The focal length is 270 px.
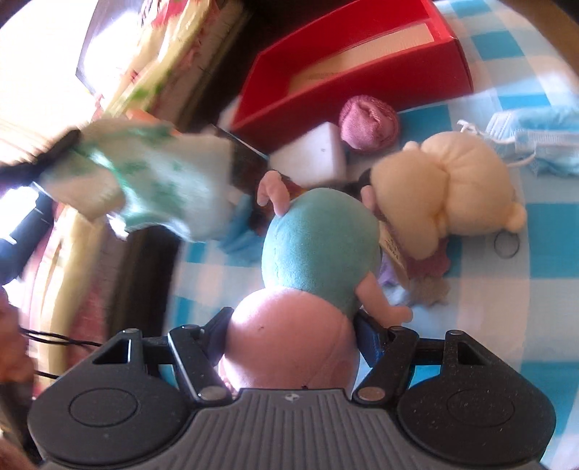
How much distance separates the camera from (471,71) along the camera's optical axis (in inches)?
7.29

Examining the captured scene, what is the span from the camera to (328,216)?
0.374 feet

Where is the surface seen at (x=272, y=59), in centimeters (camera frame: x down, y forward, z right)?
(-31.9, 36.5, -3.1)

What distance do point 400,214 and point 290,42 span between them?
1.188 feet

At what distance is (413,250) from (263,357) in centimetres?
11.2

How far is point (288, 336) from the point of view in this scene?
0.095 m

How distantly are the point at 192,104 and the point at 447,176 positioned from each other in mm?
580

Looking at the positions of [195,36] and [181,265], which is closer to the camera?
[181,265]

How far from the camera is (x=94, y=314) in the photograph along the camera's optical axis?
0.379 meters

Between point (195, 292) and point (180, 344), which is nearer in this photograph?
point (180, 344)

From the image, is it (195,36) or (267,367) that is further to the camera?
(195,36)

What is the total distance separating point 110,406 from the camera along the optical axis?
43mm

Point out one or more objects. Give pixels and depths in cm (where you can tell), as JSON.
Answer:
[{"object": "blue face mask", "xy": [536, 145]}, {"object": "cream plush toy", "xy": [434, 203], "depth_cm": 14.1}, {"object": "rolled pink sock", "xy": [369, 121], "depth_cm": 20.5}, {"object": "white foam block", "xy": [315, 156], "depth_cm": 25.2}, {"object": "red tray", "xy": [362, 65], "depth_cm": 19.3}, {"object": "blue checked cloth", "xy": [543, 307]}]

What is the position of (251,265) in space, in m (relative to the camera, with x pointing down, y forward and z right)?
(0.016, 0.321, -0.048)

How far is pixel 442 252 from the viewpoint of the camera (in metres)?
0.178

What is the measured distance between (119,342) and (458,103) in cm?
30.4

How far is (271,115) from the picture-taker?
0.923ft

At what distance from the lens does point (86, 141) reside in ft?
0.411
